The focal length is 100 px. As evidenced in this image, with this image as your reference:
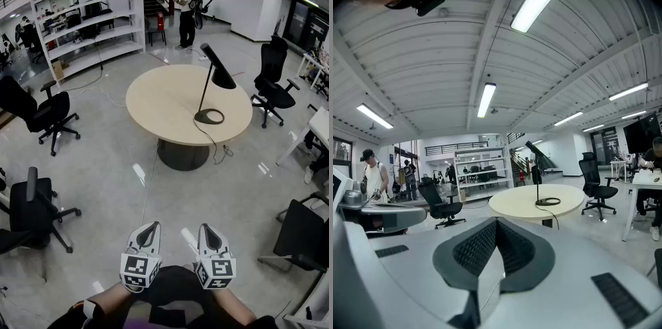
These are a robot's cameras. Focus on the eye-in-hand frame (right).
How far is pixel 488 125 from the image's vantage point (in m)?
4.079

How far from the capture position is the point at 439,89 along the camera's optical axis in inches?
66.02

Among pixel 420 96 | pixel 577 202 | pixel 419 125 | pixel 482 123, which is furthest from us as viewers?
pixel 482 123

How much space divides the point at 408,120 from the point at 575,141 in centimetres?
720.6

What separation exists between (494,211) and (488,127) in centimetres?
387.4

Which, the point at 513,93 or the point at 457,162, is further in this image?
the point at 457,162

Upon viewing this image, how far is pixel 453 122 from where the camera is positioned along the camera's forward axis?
10.793 ft

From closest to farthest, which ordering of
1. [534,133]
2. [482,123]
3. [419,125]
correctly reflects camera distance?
1. [419,125]
2. [482,123]
3. [534,133]

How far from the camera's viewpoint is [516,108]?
293.6 cm

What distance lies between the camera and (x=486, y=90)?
5.343ft

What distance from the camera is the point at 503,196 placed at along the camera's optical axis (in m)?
1.165

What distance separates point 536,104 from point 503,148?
2.076m

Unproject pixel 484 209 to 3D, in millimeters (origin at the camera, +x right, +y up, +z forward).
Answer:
(-355, -1270, 2682)

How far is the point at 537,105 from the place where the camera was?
2.705m

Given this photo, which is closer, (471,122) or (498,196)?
(498,196)

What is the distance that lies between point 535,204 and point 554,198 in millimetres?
192

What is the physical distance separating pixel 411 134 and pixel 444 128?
4.244 feet

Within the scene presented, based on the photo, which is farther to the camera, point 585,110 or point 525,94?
point 585,110

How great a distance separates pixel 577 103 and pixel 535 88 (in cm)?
192.0

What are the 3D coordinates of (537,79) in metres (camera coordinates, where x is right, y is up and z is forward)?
(0.920, 1.927, 1.824)

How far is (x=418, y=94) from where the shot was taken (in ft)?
5.253

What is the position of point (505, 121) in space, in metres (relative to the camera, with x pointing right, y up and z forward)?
(0.324, 1.764, 3.932)

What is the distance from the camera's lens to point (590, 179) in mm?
1553
